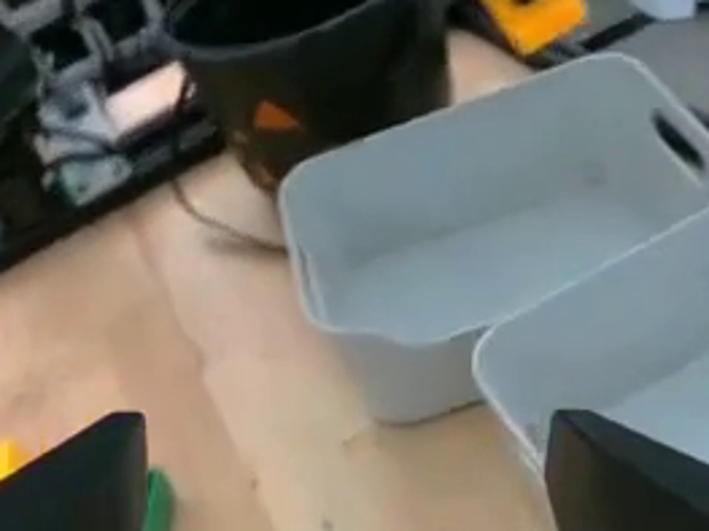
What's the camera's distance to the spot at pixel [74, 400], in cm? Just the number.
51.4
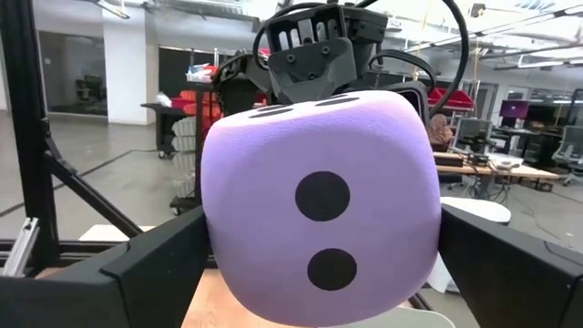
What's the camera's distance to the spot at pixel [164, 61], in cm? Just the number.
417.4
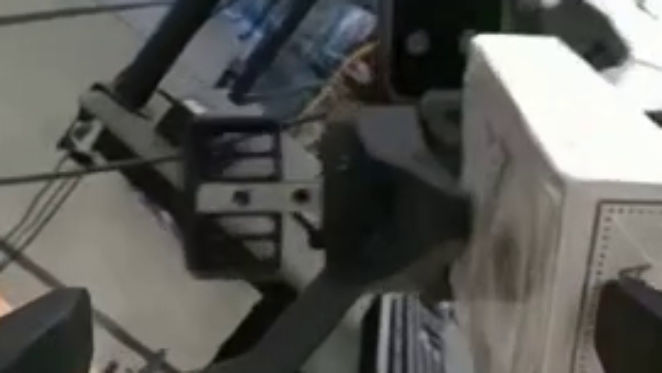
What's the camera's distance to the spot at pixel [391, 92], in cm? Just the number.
28.7
